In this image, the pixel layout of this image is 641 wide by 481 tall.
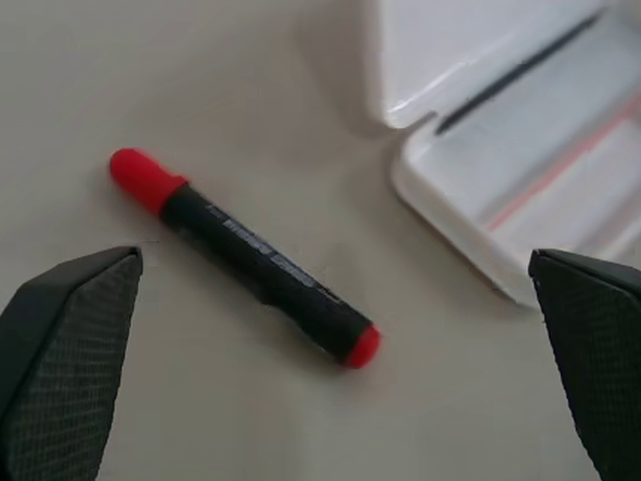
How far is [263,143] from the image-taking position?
0.792ft

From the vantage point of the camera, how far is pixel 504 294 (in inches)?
8.51

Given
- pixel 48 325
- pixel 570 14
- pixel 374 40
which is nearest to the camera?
pixel 48 325

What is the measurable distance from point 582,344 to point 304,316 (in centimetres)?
11.8

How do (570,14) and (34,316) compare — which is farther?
(570,14)

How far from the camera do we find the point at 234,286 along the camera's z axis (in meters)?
0.207

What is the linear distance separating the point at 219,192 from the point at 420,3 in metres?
0.103

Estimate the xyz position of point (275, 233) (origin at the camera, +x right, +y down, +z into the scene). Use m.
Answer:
(-0.017, -0.003, 0.220)

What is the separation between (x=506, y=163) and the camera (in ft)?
0.798

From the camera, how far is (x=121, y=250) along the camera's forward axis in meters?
0.096

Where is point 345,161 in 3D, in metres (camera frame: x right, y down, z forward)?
(0.010, -0.032, 0.241)

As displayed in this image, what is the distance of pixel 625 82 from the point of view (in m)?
0.279

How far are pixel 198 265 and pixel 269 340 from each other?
1.51 inches

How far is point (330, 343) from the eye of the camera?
194 mm

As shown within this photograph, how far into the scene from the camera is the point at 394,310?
0.682 ft

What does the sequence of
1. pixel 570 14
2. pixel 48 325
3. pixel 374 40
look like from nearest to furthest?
pixel 48 325, pixel 374 40, pixel 570 14

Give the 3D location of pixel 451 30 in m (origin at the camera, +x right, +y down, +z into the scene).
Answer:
(0.052, -0.084, 0.232)

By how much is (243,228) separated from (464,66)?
0.119m

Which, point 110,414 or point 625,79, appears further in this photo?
point 625,79

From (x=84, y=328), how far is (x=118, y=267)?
1.7cm

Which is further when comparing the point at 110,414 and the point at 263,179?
the point at 263,179

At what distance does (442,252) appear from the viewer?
0.732 ft

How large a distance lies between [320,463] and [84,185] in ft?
0.442
